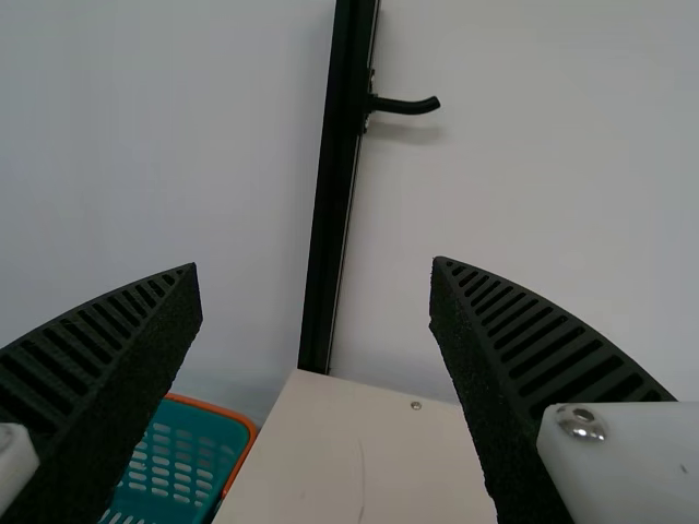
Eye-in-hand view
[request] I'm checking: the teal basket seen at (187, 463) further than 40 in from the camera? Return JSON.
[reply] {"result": false}
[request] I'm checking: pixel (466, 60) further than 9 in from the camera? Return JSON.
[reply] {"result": true}
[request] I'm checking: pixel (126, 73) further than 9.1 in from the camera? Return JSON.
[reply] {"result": true}
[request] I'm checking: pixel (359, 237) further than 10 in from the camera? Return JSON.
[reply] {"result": true}
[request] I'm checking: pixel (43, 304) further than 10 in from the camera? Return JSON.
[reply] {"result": true}
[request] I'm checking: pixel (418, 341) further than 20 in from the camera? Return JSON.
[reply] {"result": true}
